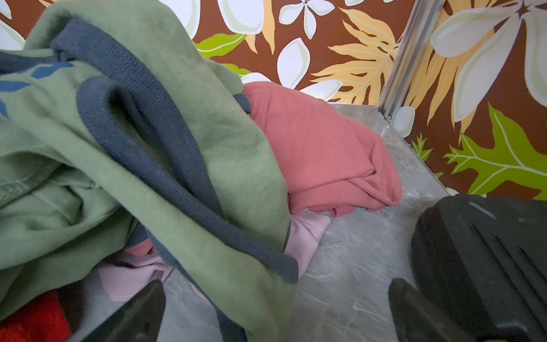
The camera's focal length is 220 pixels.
From where the picture was taken, point (483,86) is about 30.9 cm away.
Looking through the camera, point (502,163) is about 29.0 cm away.
Point (453,302) lies at roughly 15.8 cm from the camera.
The range from the camera to point (18,234) is 9.9 cm.
The direct distance between point (24,108) and point (453,302) works out to 26.7 cm.
Depth comparison of point (24,108) and point (224,180): the farther is point (224,180).
